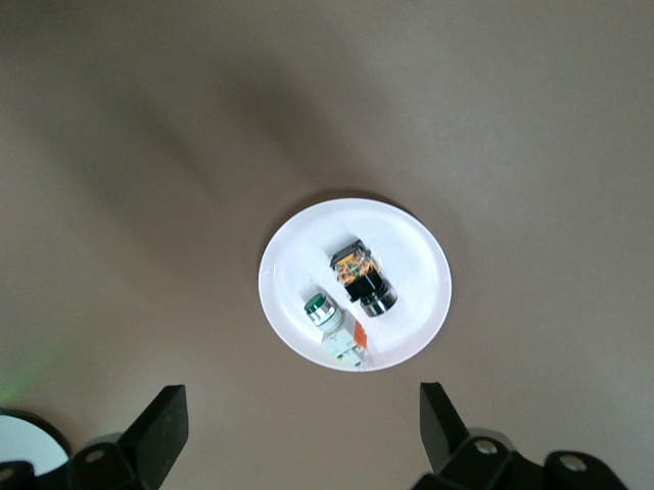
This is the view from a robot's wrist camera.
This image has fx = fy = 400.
Report the depth value at the white plate at (409, 246). Measure in centimetres.
36.8
depth check: pixel (33, 236) vs the orange switch at (362, 277), which is farther
pixel (33, 236)
Pixel (8, 241) — depth, in centimetres?
42.1
Checking: how far is pixel (407, 43) from my camera right now, in centimetres?
31.4
Pixel (129, 134) — depth, in centimetres?
36.5
Calculate the distance from the white plate at (409, 246) to the orange switch at (362, 277). Measure in centimetres.
5.4
